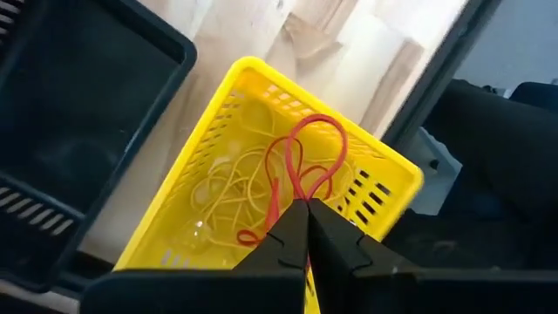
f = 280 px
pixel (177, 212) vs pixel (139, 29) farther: pixel (177, 212)
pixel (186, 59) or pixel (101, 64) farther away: pixel (101, 64)
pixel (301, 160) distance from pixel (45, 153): 16.3 cm
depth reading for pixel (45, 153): 17.7 cm
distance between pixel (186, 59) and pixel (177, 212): 10.6 cm
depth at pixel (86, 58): 16.5 cm
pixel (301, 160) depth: 18.7 cm
